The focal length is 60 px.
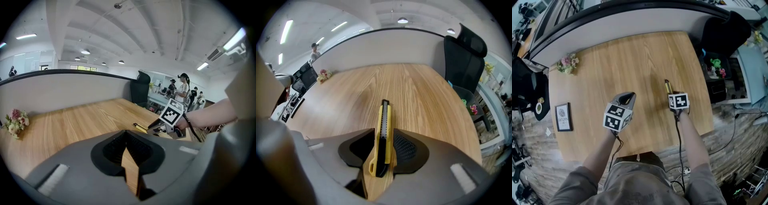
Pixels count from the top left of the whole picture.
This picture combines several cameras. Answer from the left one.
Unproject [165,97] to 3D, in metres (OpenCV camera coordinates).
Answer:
(1.169, -0.140, 1.626)

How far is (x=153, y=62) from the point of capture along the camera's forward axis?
13.904 ft

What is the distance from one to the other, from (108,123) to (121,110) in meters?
0.187

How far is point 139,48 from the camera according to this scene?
3860 mm

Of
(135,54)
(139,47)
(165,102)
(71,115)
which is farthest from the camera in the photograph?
(135,54)

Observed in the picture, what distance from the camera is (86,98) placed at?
456mm

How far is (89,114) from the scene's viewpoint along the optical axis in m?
0.361

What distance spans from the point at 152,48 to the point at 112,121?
5327mm

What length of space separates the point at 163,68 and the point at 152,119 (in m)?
5.194

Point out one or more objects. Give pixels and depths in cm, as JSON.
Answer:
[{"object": "knife", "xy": [139, 127], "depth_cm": 33.6}]

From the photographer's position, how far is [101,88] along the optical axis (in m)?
0.538

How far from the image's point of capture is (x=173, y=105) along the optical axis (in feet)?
0.663

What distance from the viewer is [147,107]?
1017 millimetres

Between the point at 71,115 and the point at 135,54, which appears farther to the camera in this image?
the point at 135,54

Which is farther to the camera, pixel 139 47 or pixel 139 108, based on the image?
pixel 139 47

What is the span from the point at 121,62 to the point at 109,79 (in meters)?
4.907

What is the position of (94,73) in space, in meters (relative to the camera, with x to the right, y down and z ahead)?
(-0.268, -0.229, 0.434)

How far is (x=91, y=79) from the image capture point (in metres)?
0.432
